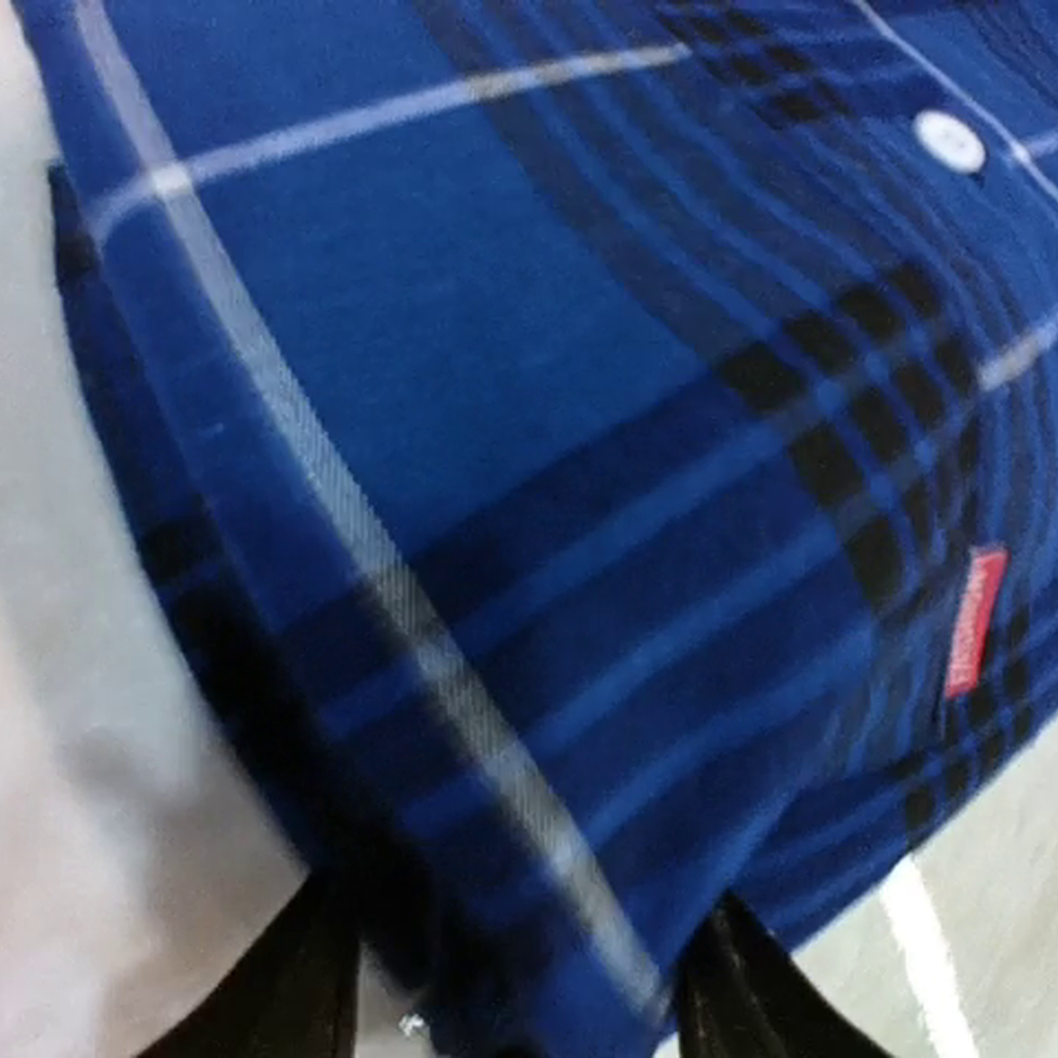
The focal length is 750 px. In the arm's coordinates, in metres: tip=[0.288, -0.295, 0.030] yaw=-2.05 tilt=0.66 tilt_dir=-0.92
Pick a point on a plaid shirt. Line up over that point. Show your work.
Plaid shirt: at (651, 444)
Where the gripper would land: (515, 906)
Gap right in the picture ≈ 0.023 m
Gap up in the picture ≈ 0.067 m
Picture right, in the arm's axes = (cos(yaw), sin(yaw)) = (cos(-2.05), sin(-2.05)) = (-0.461, -0.887)
Picture up, in the arm's axes = (-sin(yaw), cos(yaw)) = (0.887, -0.461)
Move = gap right · picture right + gap up · picture up = 0.023 · (-0.461, -0.887) + 0.067 · (0.887, -0.461) = (0.049, -0.051) m
Goal = tip + move = (0.288, -0.295) + (0.049, -0.051) = (0.337, -0.346) m
Length of the move = √(0.049² + (-0.051)²) = 0.071 m
Lined up already (within 0.02 m)? 0.071 ≥ 0.02, so no
